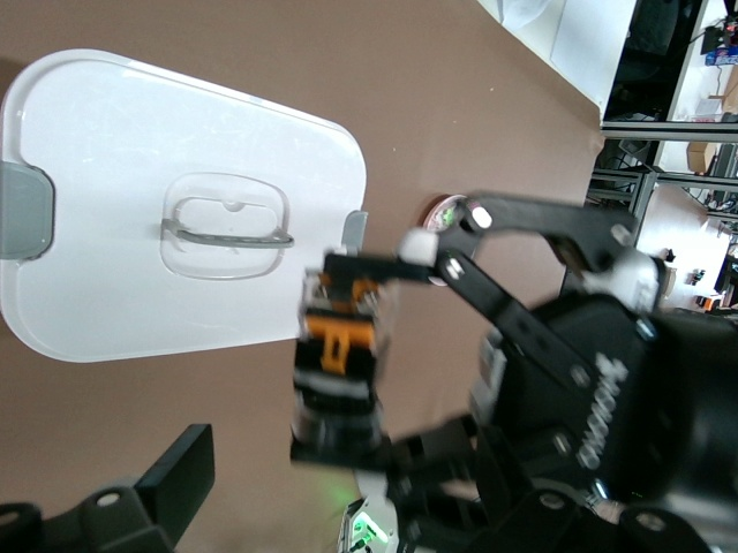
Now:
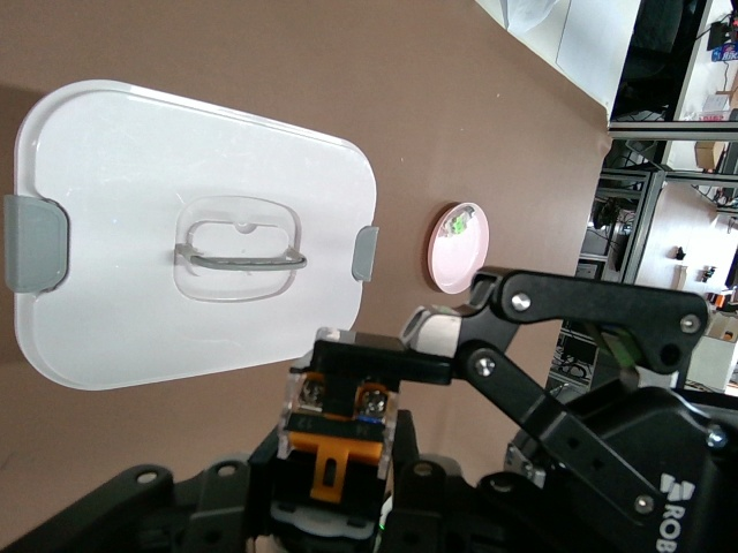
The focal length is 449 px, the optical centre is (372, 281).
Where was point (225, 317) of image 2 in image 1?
[211, 294]
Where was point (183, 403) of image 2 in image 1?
[170, 385]
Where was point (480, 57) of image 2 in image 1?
[474, 50]
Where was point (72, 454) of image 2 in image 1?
[55, 431]
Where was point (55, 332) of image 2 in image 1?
[39, 301]
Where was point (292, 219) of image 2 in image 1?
[280, 200]
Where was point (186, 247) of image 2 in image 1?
[173, 222]
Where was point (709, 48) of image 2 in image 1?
[703, 52]
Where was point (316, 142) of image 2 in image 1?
[306, 123]
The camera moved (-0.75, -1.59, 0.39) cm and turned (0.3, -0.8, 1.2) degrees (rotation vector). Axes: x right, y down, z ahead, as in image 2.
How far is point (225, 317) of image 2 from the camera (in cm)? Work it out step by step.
Same point in image 1: (211, 294)
Lens distortion: small
Corrected for the turn = (211, 294) rotated by (-0.3, 0.8, -1.2) degrees = (218, 300)
Disparity in y = 300 - 317 = -17 px
Pixels from centre = 300 - 281 = 19 px
Depth = (focal length * move down - pixels from centre * move ahead) / disparity = (449 * (-1.59) - 19 * 0.39) / (-17) = (-713.91 - 7.41) / (-17) = -721.32 / (-17) = 42.4 cm
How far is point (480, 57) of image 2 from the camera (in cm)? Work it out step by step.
Same point in image 1: (474, 50)
Lens distortion: small
Corrected for the turn = (474, 50) rotated by (-0.3, 0.8, -1.2) degrees = (475, 50)
Disparity in y = 50 - 57 = -7 px, too small to triangulate
Depth ~ 81.7 cm
